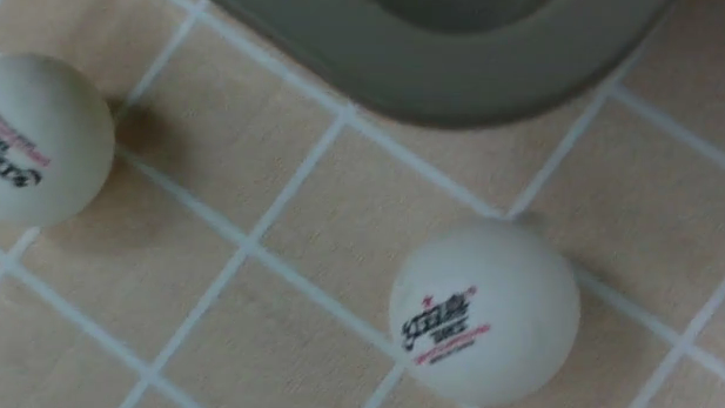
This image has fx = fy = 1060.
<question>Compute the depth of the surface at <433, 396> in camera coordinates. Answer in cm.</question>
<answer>25.0</answer>
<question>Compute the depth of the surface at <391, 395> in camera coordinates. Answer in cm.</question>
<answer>25.1</answer>
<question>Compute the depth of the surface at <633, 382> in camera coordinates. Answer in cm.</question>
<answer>24.9</answer>
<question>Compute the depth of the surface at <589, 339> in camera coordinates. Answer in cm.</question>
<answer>25.2</answer>
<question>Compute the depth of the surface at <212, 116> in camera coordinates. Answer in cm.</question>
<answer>27.0</answer>
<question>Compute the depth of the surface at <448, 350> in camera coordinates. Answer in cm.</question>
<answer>21.8</answer>
